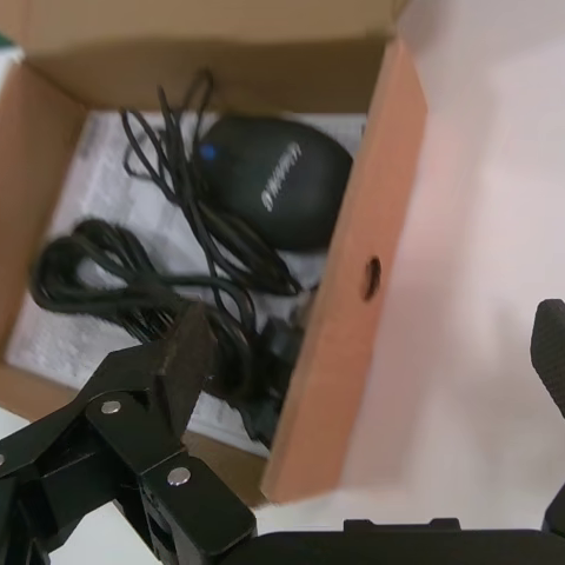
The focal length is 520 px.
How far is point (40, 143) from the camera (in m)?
0.32
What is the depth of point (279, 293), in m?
0.24
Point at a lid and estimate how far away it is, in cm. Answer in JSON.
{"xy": [47, 24], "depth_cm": 29.0}
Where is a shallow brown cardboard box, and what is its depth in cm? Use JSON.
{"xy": [304, 55], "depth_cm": 23.4}
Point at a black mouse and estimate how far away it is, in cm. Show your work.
Location: (272, 164)
Edges: (253, 229), (286, 121)
Size in the image = sqrt((286 - 253)**2 + (229 - 121)**2) = 113 px
Real size ~ 5.4 cm
Distance = focal length * real size / size in the image = 520 * 5.4 / 113 = 24.8 cm
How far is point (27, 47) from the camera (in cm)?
29.6
